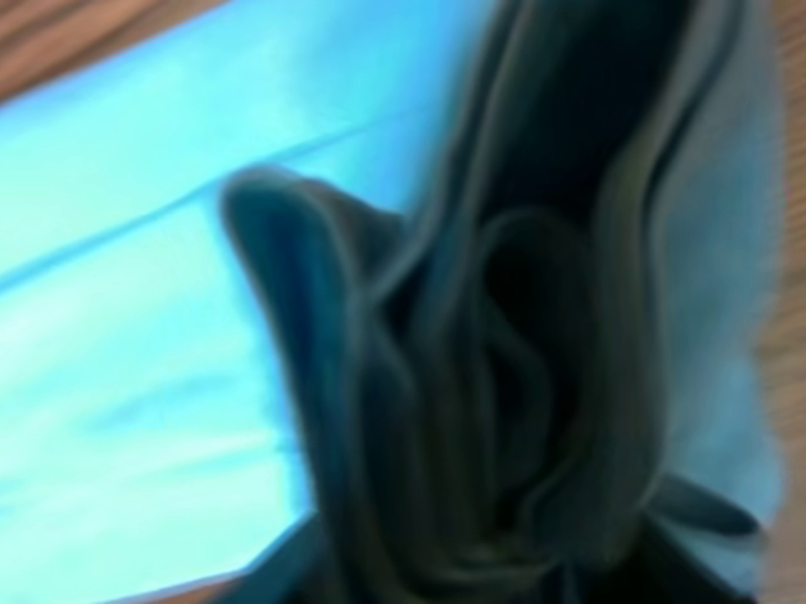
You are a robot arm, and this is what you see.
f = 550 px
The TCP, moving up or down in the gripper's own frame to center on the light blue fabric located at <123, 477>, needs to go 67 mm down.
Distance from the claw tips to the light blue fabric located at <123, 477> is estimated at 162 mm.
